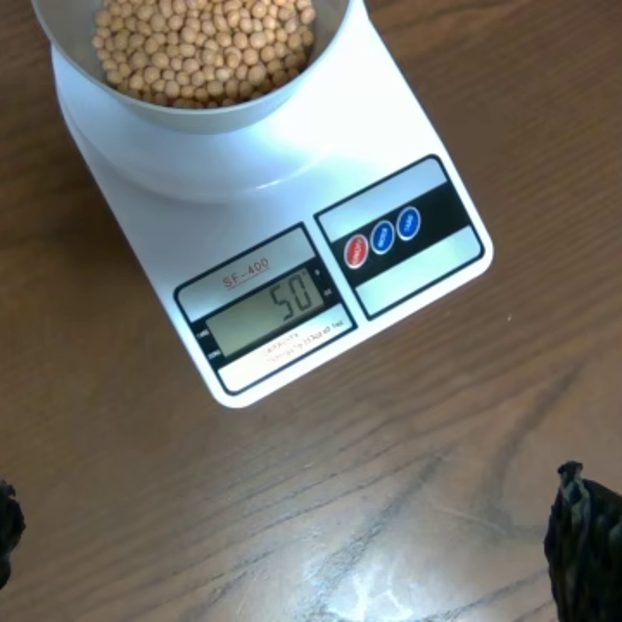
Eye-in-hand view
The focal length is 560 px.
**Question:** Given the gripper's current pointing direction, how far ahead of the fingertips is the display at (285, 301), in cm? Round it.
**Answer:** 16 centimeters

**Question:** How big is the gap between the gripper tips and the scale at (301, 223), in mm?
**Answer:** 179 millimeters

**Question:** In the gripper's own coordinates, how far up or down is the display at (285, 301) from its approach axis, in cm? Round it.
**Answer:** down 4 centimeters

